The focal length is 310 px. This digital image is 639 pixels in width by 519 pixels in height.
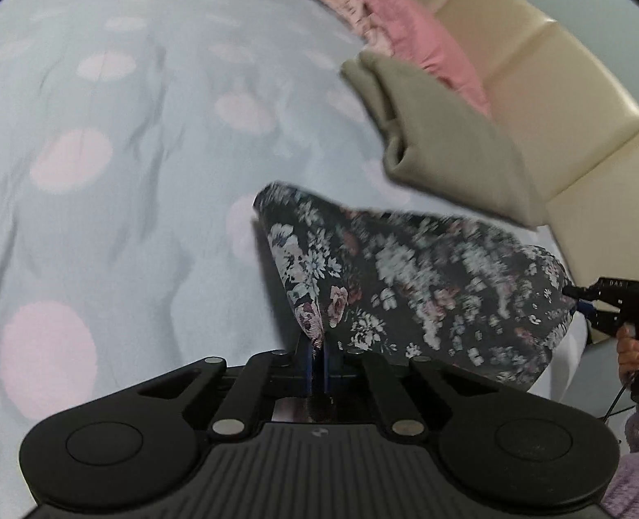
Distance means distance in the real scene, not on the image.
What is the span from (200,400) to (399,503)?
0.182ft

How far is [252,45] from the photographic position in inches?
11.02

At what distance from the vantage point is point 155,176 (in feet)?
0.550

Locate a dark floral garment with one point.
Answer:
[420,287]

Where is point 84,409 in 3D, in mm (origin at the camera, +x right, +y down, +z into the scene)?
(-61, 38, 55)

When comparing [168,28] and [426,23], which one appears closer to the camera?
[168,28]

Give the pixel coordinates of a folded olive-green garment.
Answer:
(449, 148)

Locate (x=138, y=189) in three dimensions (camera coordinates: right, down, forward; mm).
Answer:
(-108, -43, 158)

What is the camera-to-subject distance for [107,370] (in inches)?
4.29

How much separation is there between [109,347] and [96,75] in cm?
21.4

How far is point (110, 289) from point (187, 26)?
31.1cm

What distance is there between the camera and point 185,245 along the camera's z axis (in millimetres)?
159

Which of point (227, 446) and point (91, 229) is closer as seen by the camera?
point (227, 446)

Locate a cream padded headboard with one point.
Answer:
(563, 94)

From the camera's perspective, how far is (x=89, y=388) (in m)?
0.101

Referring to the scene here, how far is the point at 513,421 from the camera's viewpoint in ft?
0.177

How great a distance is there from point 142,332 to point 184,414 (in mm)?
82

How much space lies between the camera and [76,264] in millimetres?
122

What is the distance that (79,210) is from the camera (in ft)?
0.436

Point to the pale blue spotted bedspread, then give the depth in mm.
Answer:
[113, 238], 139 mm

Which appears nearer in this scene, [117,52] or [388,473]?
[388,473]
